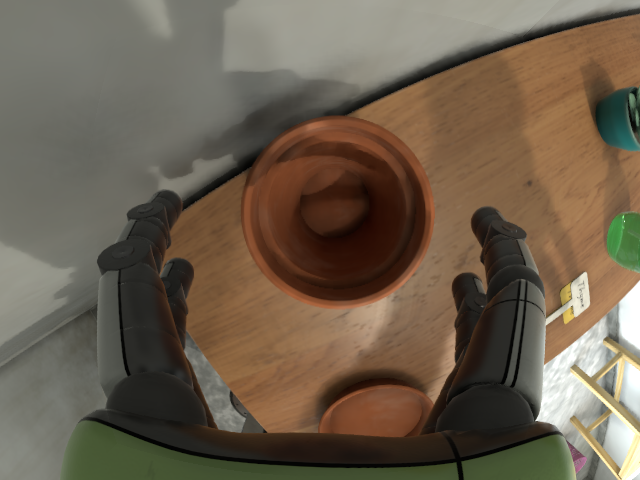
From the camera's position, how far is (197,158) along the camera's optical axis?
0.673 ft

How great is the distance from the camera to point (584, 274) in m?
0.297

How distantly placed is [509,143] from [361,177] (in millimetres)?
177

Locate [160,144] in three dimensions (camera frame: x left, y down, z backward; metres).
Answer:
(0.086, -0.051, -0.141)

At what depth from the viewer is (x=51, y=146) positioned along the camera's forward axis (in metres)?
0.073

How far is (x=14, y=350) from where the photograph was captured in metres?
0.494

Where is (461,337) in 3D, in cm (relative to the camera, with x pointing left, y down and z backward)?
(-5.6, 3.9, -10.6)

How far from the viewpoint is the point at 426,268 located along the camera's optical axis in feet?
0.997

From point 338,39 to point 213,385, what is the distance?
59.72 inches

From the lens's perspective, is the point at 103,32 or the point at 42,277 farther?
the point at 42,277

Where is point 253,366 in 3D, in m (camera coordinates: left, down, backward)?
(0.080, 0.152, -0.333)

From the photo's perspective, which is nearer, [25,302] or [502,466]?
[502,466]

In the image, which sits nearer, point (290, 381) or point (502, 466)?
point (502, 466)

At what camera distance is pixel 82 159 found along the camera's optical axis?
9.8 cm

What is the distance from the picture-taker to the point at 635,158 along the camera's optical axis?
26.3 cm

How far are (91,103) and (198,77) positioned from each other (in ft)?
0.146

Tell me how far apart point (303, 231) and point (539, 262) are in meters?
0.287

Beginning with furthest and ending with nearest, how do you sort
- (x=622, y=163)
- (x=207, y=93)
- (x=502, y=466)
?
(x=622, y=163) → (x=207, y=93) → (x=502, y=466)

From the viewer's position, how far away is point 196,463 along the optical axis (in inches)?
1.04

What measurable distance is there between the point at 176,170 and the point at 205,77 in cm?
11.5

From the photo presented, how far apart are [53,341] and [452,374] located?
1.471 meters

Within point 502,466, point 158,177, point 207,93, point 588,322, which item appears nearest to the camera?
point 502,466

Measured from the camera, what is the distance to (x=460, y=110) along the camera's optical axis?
0.887 ft
